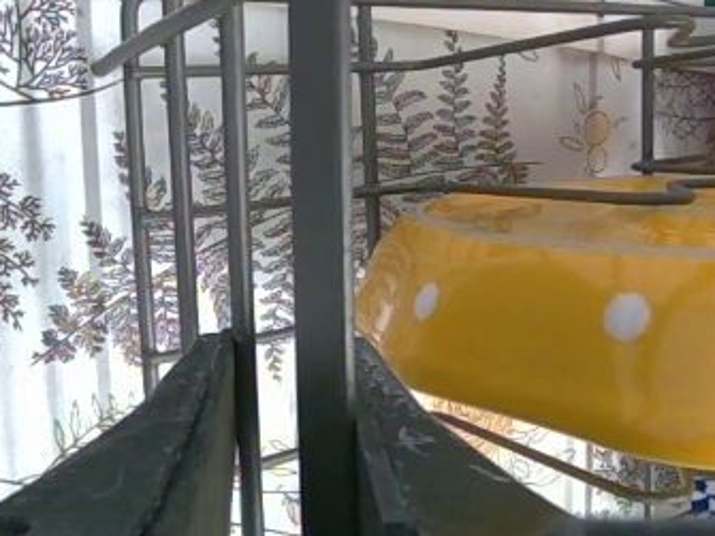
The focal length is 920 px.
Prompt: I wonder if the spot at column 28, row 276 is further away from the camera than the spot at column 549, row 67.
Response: No.

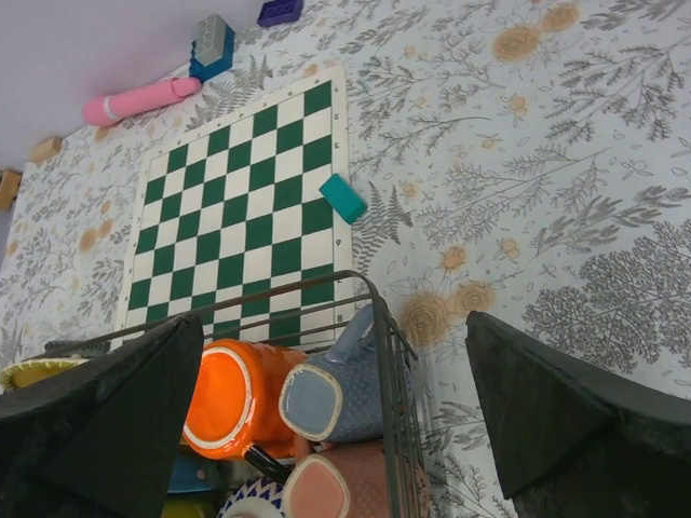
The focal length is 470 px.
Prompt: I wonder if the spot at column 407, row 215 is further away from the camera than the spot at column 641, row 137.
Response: Yes.

